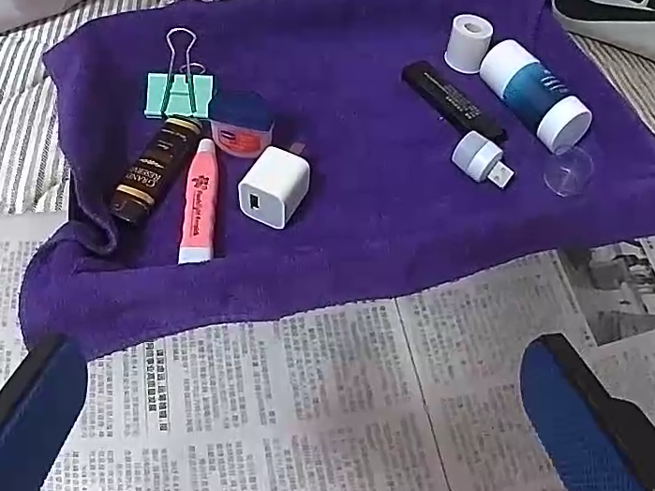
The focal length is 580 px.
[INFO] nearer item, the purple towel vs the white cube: the purple towel
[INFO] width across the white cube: 3.0 cm
